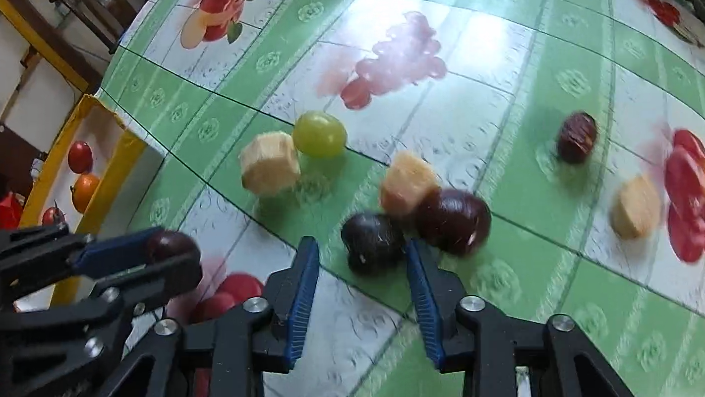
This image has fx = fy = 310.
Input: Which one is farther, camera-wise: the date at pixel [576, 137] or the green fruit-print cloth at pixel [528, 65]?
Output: green fruit-print cloth
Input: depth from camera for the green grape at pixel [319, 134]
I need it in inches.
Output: 6
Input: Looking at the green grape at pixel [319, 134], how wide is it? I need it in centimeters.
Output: 3
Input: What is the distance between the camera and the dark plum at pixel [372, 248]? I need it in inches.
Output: 5
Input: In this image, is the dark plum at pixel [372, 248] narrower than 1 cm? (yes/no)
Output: No
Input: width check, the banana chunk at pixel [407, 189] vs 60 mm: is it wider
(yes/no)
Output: No
